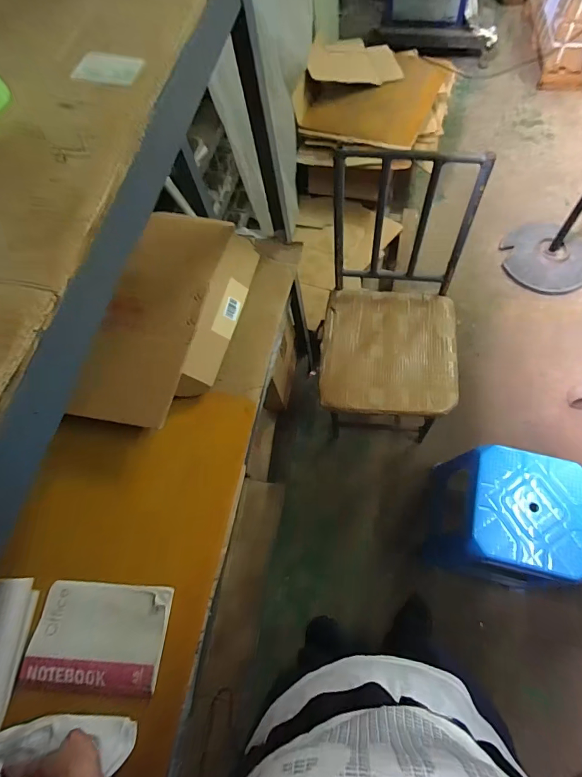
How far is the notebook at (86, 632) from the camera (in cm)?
61.3
